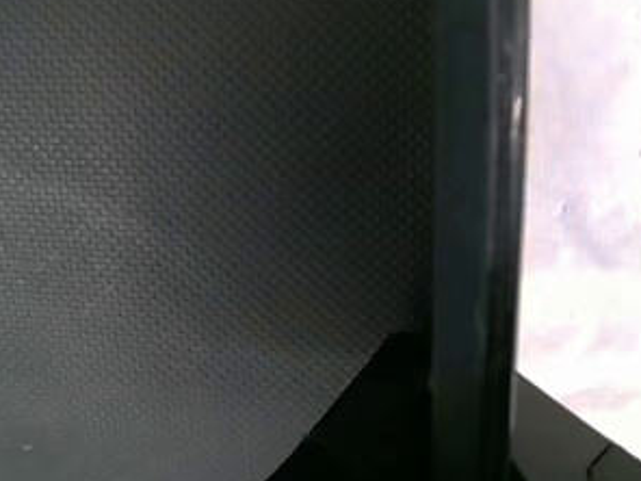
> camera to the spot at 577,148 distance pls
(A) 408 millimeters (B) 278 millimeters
B
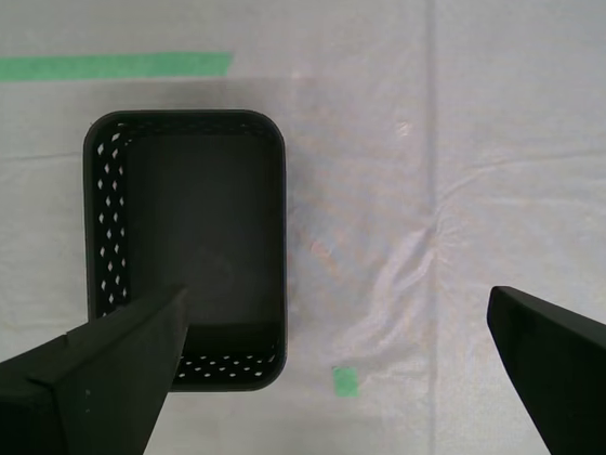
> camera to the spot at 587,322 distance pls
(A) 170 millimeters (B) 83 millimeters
B
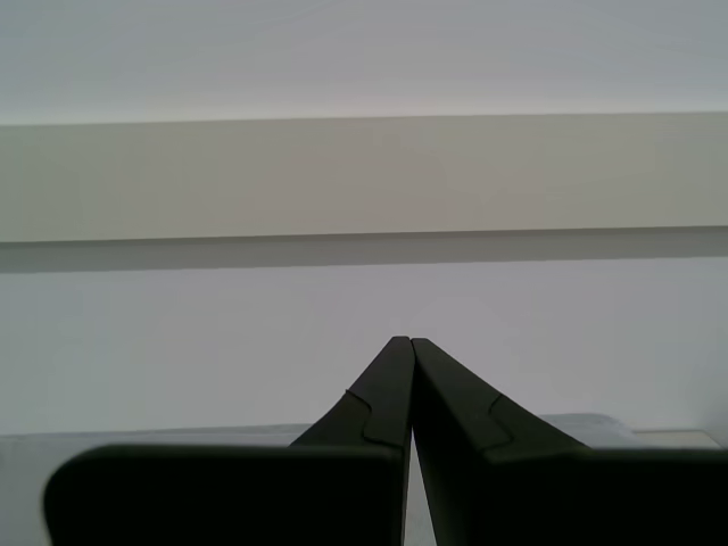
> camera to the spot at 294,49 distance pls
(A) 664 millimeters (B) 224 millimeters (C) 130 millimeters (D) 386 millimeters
D
